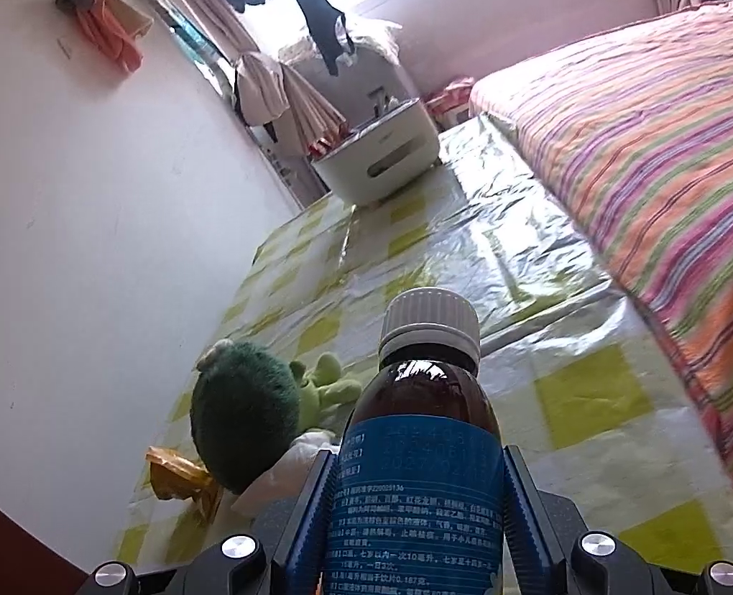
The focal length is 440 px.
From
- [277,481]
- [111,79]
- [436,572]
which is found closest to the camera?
[436,572]

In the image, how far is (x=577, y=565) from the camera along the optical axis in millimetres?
63

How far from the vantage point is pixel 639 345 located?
22.0 cm

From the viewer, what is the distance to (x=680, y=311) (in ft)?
0.82

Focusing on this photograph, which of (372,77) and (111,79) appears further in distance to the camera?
(372,77)

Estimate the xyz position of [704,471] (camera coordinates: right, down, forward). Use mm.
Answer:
(148, 73, 141)

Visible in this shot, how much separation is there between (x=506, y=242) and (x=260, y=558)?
37.9 centimetres

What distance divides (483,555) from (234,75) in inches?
74.80

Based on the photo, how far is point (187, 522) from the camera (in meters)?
0.34

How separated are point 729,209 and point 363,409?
1.031 ft

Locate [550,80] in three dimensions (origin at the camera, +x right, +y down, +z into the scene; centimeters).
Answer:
(39.5, -50.5, 85.3)

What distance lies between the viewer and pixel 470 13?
2169 millimetres

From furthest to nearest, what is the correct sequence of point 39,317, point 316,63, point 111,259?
point 316,63 > point 111,259 > point 39,317

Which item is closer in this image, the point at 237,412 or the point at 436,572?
the point at 436,572

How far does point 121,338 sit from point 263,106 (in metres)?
1.18

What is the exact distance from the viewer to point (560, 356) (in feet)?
0.83

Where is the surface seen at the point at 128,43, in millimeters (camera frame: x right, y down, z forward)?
(-706, -758, 996)

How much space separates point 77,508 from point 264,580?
0.70 meters

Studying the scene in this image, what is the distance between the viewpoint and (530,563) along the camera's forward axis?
0.231 ft

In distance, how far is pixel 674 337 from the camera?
0.800ft

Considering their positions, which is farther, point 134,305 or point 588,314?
point 134,305

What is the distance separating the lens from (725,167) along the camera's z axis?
0.28 meters

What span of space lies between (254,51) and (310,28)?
0.961 ft
